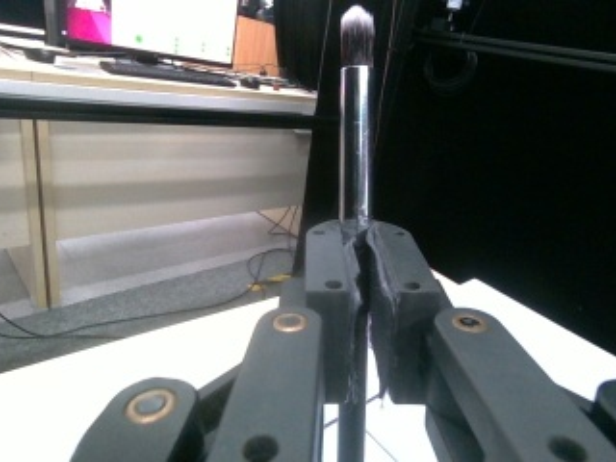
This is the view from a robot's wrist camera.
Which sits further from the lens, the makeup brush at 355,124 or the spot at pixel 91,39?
The spot at pixel 91,39, I'd say.
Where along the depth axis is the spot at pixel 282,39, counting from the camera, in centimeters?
217.3 centimeters from the camera.
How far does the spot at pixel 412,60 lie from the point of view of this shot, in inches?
Maybe 54.4 inches.
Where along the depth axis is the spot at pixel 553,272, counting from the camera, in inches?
Somewhere near 45.2 inches.
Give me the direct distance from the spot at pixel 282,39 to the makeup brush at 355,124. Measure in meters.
My estimate is 2.288 meters.
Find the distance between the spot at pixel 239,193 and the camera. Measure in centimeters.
Approximately 173.0 centimeters.
